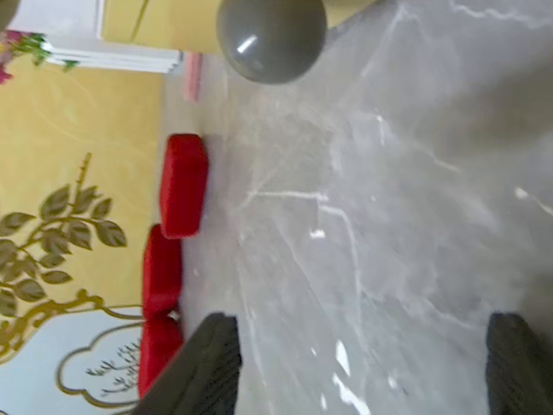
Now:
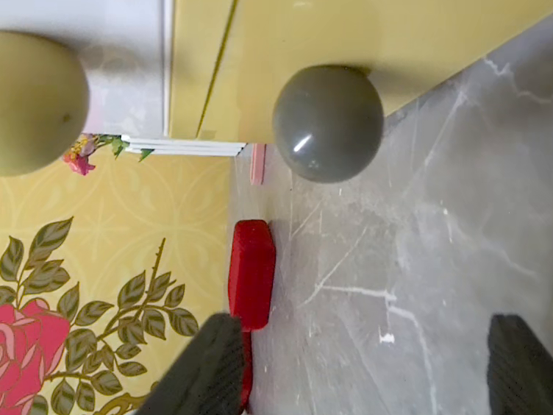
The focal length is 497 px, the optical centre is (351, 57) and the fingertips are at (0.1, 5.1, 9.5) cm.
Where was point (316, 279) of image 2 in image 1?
[250, 186]
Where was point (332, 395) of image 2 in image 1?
[262, 288]
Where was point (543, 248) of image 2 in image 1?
[465, 146]
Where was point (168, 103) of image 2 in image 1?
out of view
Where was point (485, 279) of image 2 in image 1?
[413, 176]
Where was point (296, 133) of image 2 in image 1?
[240, 34]
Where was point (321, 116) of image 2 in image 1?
[266, 18]
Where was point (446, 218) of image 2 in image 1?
[379, 123]
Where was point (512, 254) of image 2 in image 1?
[438, 153]
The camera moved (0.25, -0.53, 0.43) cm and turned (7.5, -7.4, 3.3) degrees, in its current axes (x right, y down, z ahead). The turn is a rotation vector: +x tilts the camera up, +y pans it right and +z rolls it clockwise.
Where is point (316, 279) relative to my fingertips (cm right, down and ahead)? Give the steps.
Same point in image 1: (250, 186)
Lens distortion: small, but non-square pixels can throw off triangulation
Depth by eye ≈ 23.7 cm
Right of the camera ≈ -1.7 cm
Down from the camera ≈ 9.9 cm
From the fingertips = (right, down, depth) - fingertips = (-1.7, 9.9, 23.7) - (0.1, 5.1, 9.5) = (-1.8, 4.8, 14.2) cm
Is that point where the fingertips would close? no
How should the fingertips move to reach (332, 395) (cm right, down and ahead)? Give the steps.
Same point in image 1: (262, 288)
Lens distortion: small, but non-square pixels can throw off triangulation
Depth by eye ≈ 20.3 cm
Right of the camera ≈ -0.8 cm
Down from the camera ≈ 12.9 cm
From the fingertips = (right, down, depth) - fingertips = (-0.8, 12.9, 20.3) - (0.1, 5.1, 9.5) = (-0.9, 7.8, 10.8) cm
Is that point where the fingertips would close? no
